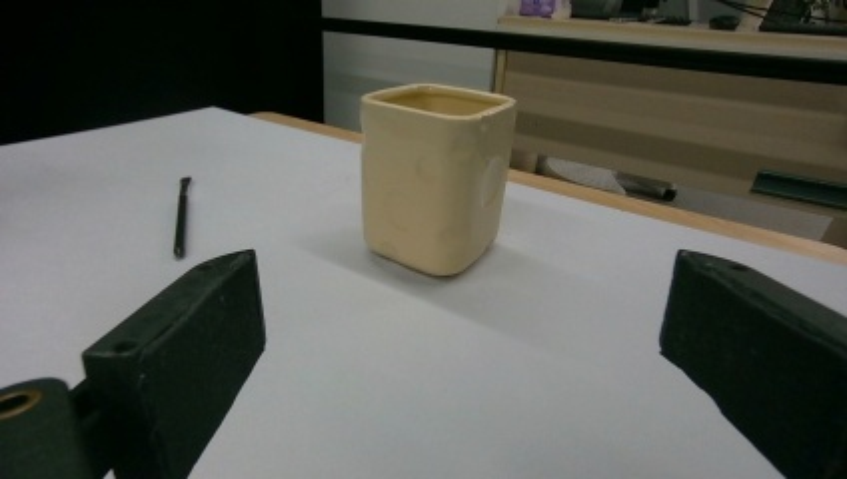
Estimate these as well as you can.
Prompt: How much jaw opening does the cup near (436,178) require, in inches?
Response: Maybe 3.8 inches.

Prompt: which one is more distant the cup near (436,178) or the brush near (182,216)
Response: The brush is the more distant one.

